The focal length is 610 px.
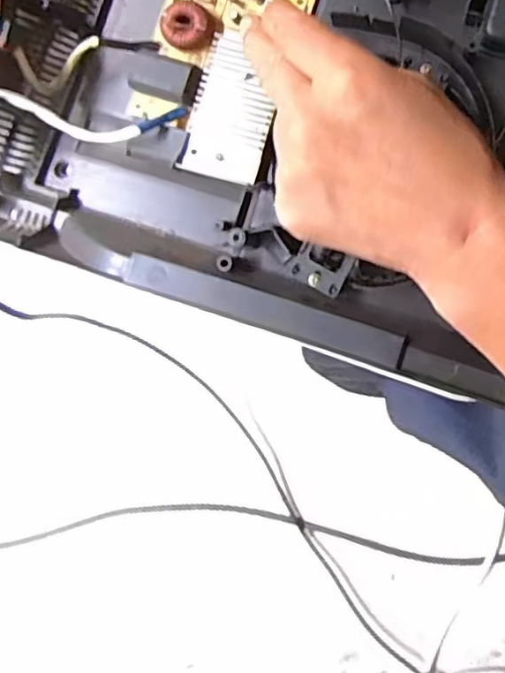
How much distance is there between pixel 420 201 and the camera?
231mm

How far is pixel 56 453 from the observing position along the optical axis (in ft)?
3.13

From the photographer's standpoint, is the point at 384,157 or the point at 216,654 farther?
the point at 216,654

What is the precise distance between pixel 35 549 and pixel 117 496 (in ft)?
0.38

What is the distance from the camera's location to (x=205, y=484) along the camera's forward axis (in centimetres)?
89.4

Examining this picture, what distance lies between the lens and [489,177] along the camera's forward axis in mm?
227

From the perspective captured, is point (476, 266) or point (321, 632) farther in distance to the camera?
point (321, 632)

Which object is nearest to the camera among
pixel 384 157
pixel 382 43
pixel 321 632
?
pixel 384 157

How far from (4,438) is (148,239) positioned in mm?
683

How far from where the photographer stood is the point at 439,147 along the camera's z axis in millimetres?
223

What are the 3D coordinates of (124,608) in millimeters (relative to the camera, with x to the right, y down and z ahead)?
(-140, 308, 948)

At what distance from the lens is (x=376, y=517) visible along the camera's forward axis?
0.87m

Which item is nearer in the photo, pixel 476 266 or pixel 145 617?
pixel 476 266

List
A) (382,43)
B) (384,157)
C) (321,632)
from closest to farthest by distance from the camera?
(384,157)
(382,43)
(321,632)

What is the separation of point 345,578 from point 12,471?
458 mm

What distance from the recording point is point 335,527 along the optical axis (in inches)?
34.39

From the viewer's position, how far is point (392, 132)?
0.22 m

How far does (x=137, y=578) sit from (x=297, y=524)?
0.21 meters

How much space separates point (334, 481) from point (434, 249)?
66.6 cm

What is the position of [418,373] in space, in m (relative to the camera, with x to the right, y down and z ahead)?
(0.089, 0.015, 0.327)

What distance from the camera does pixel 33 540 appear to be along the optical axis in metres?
0.95

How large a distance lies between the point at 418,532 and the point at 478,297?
67.8 centimetres

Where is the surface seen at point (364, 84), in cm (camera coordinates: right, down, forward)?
(4.3, -9.8, 21.8)
